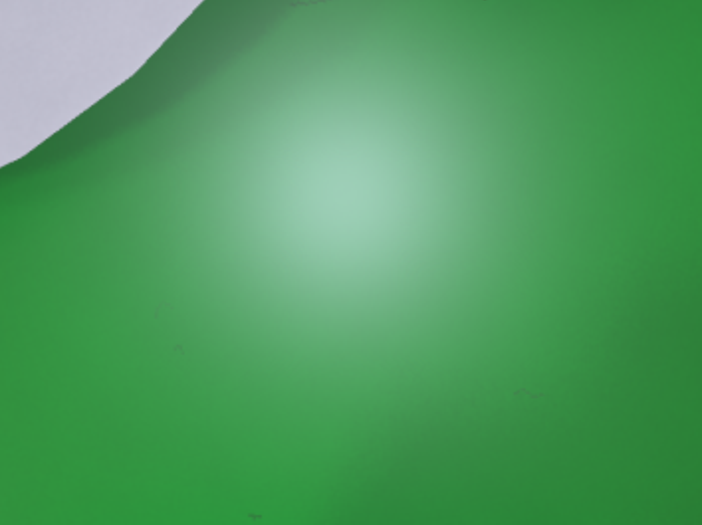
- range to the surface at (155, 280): 15 centimeters.
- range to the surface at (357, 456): 15 centimeters.
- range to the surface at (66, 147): 15 centimeters.
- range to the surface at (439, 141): 15 centimeters.
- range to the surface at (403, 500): 15 centimeters.
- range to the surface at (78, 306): 15 centimeters.
